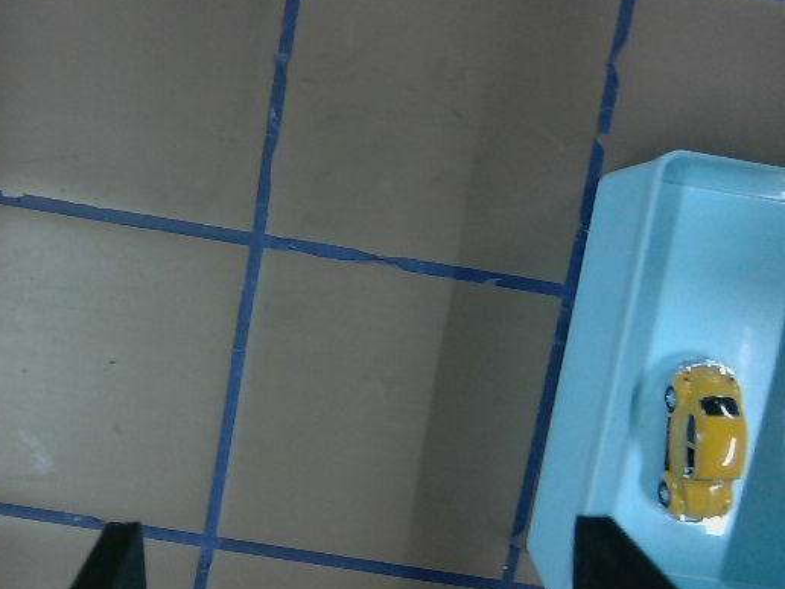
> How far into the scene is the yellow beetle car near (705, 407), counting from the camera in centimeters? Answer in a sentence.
Judging by eye, the yellow beetle car near (705, 407) is 50.5 cm from the camera.
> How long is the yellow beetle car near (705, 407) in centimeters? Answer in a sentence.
The estimated length of the yellow beetle car near (705, 407) is 11.7 cm.
